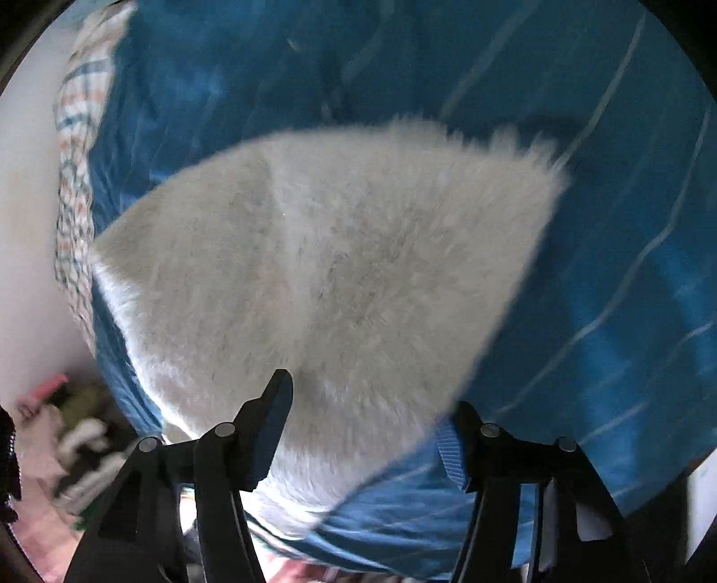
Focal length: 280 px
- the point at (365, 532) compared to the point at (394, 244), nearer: The point at (394, 244).
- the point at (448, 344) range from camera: 0.108 meters.
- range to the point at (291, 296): 0.130 meters.
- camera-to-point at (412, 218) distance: 0.107 meters.
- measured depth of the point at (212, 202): 0.140 meters.
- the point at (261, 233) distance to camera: 0.132 meters.
